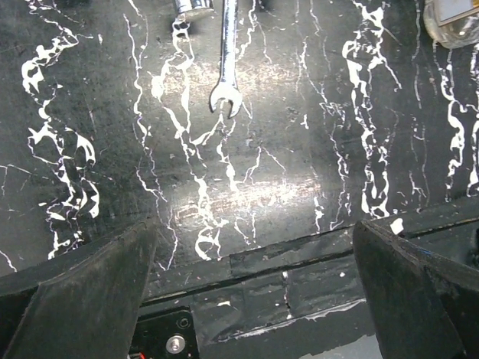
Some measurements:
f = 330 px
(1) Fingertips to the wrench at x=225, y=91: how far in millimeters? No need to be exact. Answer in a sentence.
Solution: The gap between the jaw tips and the wrench at x=225, y=91 is about 224 mm.
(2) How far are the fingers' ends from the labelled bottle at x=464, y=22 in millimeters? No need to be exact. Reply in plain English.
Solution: Distance from the fingertips to the labelled bottle at x=464, y=22: 367 mm.
